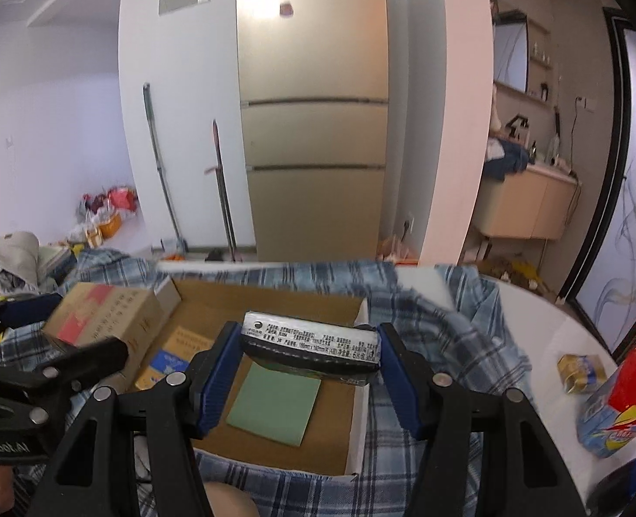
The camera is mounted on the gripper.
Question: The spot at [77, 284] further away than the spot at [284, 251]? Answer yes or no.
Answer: no

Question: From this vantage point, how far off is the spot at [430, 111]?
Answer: From where the picture was taken, the spot at [430, 111] is about 0.995 m away.

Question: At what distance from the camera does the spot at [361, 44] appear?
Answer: Along the camera's viewing axis, the spot at [361, 44] is 0.685 m out.

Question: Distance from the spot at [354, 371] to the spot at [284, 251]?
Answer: As the crow flies, the spot at [284, 251] to the spot at [354, 371] is 1.064 m.

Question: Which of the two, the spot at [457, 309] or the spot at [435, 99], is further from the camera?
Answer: Depth comparison of the spot at [457, 309] and the spot at [435, 99]: the farther is the spot at [435, 99].

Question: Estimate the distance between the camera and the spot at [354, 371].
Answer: The photo places the spot at [354, 371] at a depth of 0.104 m.

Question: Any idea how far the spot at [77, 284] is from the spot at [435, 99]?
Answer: The estimated distance from the spot at [435, 99] to the spot at [77, 284] is 1.258 m.

